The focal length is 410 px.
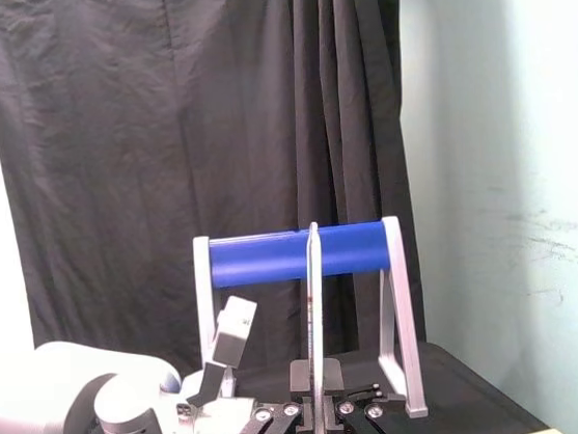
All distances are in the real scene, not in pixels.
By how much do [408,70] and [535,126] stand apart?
23.25 inches

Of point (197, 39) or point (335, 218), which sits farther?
point (197, 39)

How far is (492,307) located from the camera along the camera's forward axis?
105.0 centimetres

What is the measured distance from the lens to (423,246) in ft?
4.52

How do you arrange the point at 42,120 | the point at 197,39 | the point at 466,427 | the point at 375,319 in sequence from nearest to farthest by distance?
the point at 466,427, the point at 375,319, the point at 197,39, the point at 42,120

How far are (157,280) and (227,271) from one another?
0.84m

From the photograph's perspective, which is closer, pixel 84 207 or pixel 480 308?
pixel 480 308

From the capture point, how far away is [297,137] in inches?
44.30

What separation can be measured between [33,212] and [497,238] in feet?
4.69

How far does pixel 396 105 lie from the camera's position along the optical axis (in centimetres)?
94.0

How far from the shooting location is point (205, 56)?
1.24 metres

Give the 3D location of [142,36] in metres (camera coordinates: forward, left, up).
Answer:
(1.271, 0.454, 0.559)

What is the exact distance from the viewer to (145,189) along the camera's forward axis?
1312 mm

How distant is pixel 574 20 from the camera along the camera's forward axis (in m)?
0.71

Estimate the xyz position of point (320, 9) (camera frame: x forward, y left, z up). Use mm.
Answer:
(987, -75, 499)

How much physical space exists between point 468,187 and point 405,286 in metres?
0.61

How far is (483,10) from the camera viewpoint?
0.94m

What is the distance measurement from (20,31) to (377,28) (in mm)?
1169

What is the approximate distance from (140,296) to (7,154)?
659 mm

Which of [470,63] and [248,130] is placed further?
[248,130]

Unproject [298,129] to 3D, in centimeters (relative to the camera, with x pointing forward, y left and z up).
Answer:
(111.7, -2.5, 23.8)

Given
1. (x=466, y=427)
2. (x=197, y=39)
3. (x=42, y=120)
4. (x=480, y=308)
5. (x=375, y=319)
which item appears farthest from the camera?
(x=42, y=120)

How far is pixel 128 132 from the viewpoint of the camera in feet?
4.28
